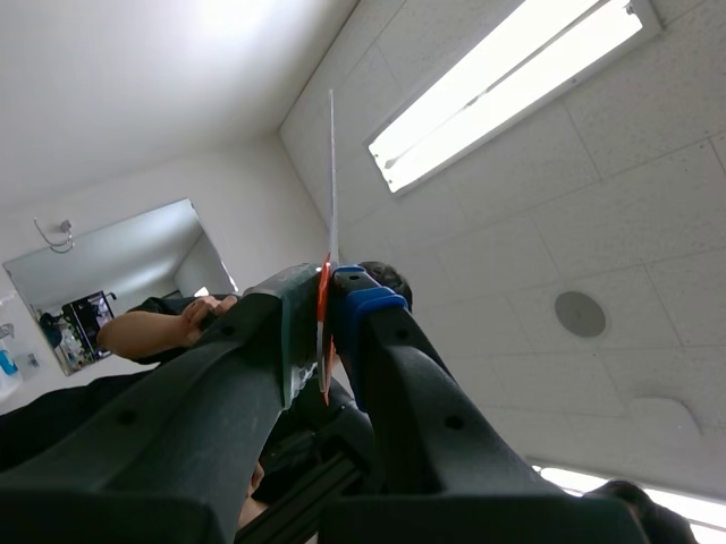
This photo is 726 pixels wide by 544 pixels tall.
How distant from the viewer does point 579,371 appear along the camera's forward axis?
1.700m

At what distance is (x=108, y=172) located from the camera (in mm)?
2155

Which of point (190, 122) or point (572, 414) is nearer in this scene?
point (572, 414)

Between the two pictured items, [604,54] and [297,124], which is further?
[297,124]

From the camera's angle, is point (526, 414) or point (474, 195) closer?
point (474, 195)

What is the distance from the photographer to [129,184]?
91.07 inches

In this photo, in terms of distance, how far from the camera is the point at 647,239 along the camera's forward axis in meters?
1.283

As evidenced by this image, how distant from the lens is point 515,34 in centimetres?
130.9

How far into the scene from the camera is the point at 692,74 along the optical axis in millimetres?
1035

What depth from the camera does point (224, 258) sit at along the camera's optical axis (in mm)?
2499

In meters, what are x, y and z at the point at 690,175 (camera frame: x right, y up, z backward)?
(0.827, 0.244, -1.128)

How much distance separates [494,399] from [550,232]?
102.3 centimetres

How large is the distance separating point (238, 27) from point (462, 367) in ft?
5.979

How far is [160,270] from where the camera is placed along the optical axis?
2498 millimetres

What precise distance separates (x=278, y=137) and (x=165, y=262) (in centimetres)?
100.8

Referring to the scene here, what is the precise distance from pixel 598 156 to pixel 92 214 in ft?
7.460

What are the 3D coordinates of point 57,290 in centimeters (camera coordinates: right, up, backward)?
(-158.0, -10.8, -221.5)
